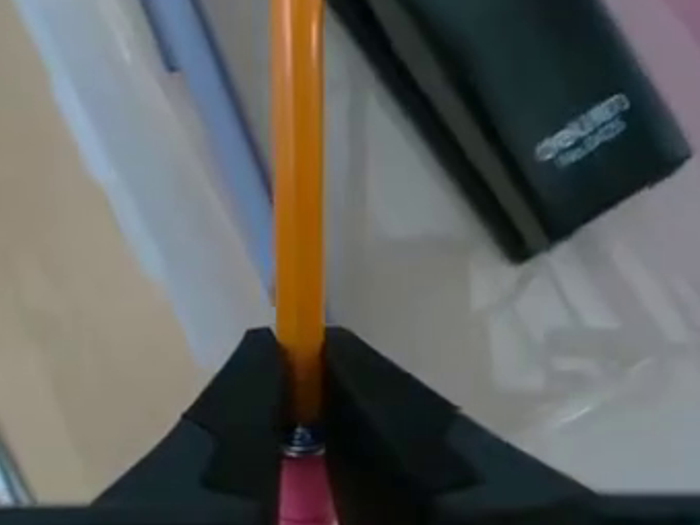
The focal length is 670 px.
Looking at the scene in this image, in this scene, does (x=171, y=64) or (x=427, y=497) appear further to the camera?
(x=171, y=64)

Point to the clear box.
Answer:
[153, 159]

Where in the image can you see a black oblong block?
(501, 66)

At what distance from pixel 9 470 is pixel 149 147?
92 mm

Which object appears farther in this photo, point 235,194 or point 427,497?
point 235,194

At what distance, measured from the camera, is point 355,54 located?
16.3 centimetres

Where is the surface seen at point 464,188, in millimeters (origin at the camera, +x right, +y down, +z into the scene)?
(25, -17, 154)

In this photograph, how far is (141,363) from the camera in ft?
0.537

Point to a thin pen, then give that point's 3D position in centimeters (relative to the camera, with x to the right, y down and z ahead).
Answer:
[192,66], at (-3.8, -4.8, 15.8)

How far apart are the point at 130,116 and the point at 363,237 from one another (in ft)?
0.224

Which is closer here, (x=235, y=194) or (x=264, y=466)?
(x=264, y=466)

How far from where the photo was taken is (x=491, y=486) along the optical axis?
0.209 ft

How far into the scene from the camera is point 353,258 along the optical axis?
0.523 feet

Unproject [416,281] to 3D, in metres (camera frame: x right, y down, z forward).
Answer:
(0.015, 0.004, 0.158)

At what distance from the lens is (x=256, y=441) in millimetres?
69

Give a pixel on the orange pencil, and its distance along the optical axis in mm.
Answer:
(295, 126), 90 mm

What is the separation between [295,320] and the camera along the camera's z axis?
0.094 m

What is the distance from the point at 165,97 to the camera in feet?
0.546

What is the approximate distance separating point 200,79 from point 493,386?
0.099 metres

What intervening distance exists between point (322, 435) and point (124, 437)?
0.281ft

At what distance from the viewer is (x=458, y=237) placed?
15.9cm
